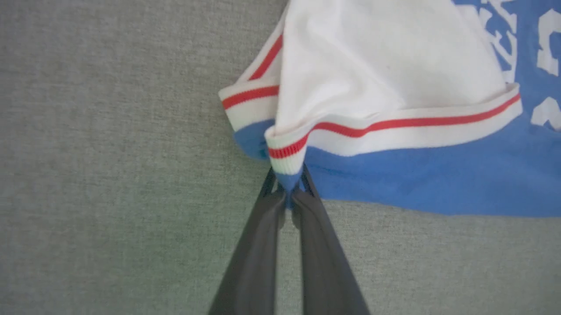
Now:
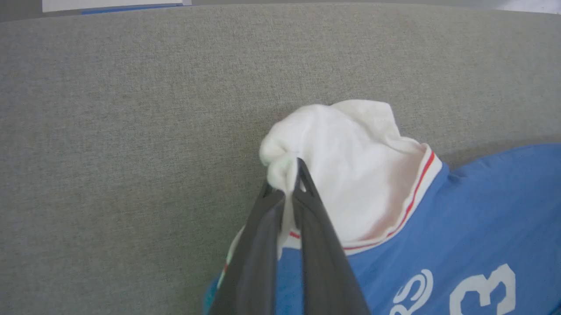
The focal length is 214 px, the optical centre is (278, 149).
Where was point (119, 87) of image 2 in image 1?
out of view
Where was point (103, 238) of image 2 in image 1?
out of view
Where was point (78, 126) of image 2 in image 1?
out of view
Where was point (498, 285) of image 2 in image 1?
out of view
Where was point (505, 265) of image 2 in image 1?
out of view
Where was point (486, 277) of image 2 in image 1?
out of view
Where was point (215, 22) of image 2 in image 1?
out of view
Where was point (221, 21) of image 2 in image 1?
out of view
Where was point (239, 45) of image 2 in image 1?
out of view
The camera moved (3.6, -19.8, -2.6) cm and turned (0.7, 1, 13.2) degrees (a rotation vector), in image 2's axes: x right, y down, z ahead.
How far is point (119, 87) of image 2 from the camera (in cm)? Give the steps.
In image 1: out of view, so can't triangulate
Depth ≈ 14.4 cm
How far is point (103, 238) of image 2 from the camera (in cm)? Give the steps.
In image 1: out of view, so can't triangulate
Depth ≈ 13.4 cm
